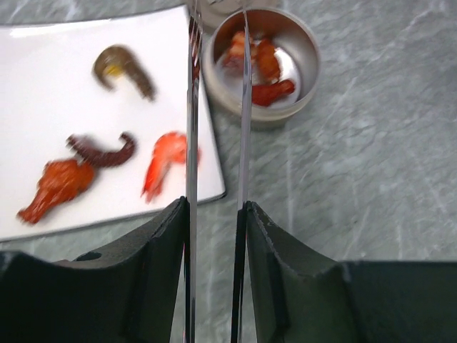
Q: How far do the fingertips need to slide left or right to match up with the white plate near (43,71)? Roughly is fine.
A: 18 cm to the left
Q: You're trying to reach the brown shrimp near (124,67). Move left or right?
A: Left
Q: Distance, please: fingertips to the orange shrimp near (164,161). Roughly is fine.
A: About 14 cm
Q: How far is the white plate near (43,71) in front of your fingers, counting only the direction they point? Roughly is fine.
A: About 17 cm
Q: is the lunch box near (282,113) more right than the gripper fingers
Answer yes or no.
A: Yes
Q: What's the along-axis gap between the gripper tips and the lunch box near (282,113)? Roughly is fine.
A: About 13 cm
